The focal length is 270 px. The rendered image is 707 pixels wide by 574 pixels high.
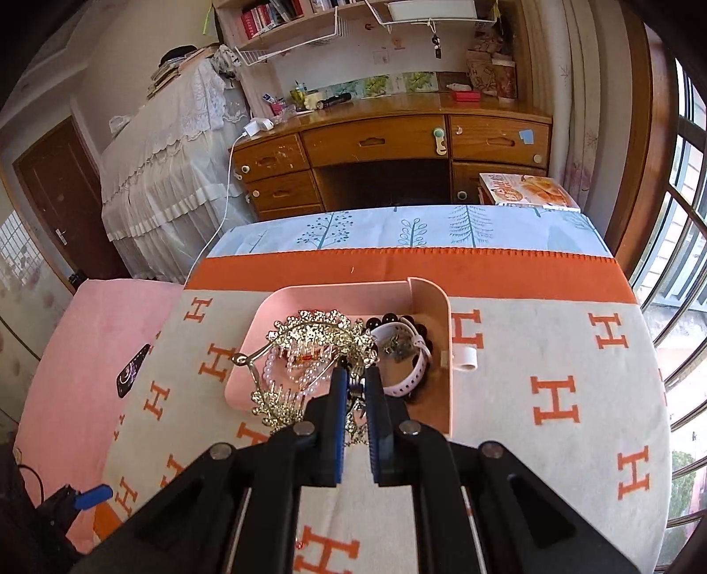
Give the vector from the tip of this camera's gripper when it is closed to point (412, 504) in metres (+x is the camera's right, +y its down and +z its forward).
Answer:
(0.040, 0.108, 0.024)

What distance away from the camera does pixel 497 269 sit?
27.2 cm

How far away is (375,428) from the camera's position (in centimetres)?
8.1

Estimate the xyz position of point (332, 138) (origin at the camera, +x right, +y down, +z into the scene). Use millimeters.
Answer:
(-74, -560, 786)

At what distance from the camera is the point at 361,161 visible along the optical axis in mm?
838

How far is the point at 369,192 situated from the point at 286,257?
0.958 meters

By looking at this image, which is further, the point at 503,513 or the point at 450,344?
the point at 450,344

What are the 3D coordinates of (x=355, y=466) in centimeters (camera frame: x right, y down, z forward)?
(0.1, 12.5, 18.2)

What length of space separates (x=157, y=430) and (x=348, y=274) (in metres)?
0.306

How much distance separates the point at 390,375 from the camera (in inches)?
8.83

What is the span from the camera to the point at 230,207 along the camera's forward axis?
42.74 inches

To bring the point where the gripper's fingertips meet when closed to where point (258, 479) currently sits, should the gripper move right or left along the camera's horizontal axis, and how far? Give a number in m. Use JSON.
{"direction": "left", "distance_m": 0.026}

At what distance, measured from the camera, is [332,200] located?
1057 mm

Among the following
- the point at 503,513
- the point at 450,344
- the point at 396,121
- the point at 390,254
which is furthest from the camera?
the point at 396,121

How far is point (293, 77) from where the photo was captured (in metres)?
0.993

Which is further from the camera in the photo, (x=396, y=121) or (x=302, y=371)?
(x=396, y=121)

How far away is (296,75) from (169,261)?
1.292 meters

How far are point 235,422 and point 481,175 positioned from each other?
75.2cm

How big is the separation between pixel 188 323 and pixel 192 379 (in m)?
0.101

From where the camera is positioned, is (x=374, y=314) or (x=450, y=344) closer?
(x=450, y=344)

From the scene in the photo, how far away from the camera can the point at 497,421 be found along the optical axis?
17.7 centimetres

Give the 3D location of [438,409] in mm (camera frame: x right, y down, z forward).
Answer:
(64, 80, 188)

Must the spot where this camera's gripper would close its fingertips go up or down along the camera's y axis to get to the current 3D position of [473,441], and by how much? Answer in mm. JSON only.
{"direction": "down", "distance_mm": 68}

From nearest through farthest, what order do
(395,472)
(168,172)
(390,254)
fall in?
(395,472), (390,254), (168,172)

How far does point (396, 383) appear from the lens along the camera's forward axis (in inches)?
8.64

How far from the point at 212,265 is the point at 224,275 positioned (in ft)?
0.188

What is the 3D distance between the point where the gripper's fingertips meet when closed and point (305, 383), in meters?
0.115
